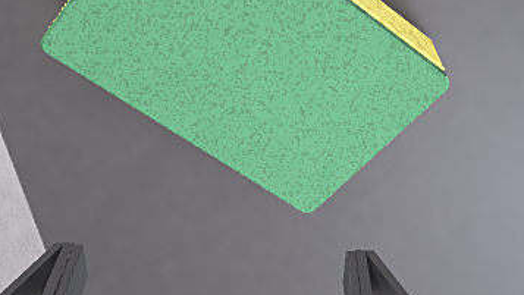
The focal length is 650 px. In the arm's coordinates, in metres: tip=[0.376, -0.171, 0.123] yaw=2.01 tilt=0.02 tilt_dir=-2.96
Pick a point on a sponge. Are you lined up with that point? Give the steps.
Sponge: at (244, 38)
Where the gripper would land: (237, 55)
Gap right in the picture ≈ 0.001 m
Gap up in the picture ≈ 0.005 m
Picture right, in the arm's axes = (cos(yaw), sin(yaw)) = (cos(2.01), sin(2.01)) = (-0.425, 0.905)
Picture up, in the arm's axes = (-sin(yaw), cos(yaw)) = (-0.905, -0.425)
Move = gap right * picture right + gap up * picture up = 0.001 * (-0.425, 0.905) + 0.005 * (-0.905, -0.425) = (-0.005, -0.001) m
Goal = tip + move = (0.376, -0.171) + (-0.005, -0.001) = (0.371, -0.172) m
Length of the move = sqrt((-0.005)^2 + (-0.001)^2) = 0.005 m
Lined up (within 0.02 m)? 0.005 < 0.02, so yes
